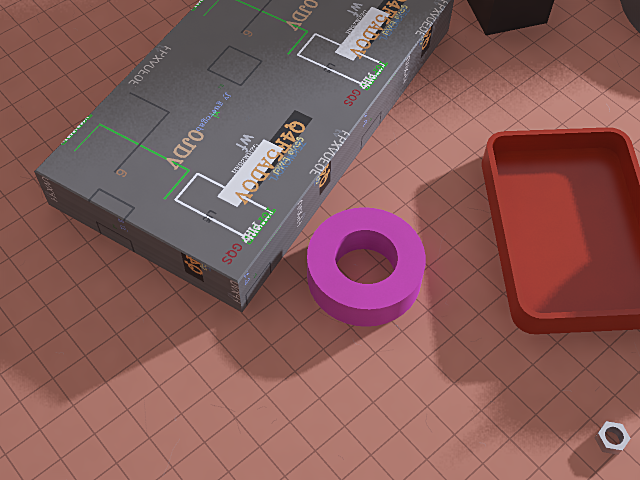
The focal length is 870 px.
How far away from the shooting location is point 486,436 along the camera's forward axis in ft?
1.346

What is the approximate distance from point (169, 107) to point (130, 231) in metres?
0.076

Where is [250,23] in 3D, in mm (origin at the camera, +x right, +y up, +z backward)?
(-41, 126, -507)

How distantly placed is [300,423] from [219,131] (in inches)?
6.32

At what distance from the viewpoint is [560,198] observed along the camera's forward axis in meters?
0.480

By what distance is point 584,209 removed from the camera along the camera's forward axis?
18.74 inches

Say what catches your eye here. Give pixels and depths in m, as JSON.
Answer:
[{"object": "nut", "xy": [615, 430], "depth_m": 0.409}]

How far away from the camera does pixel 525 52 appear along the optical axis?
1.778 feet

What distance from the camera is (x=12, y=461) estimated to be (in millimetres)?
401

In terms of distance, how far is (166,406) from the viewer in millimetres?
416

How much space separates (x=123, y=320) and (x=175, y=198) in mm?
67

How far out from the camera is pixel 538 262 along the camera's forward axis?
0.458 metres

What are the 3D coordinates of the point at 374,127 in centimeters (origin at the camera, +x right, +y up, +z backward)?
(3.1, 6.5, -50.2)

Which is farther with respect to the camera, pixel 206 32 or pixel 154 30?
pixel 154 30

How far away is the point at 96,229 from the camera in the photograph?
1.525ft

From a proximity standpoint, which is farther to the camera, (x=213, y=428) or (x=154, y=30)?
(x=154, y=30)

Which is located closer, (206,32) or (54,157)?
(54,157)

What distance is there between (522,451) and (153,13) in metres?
0.350
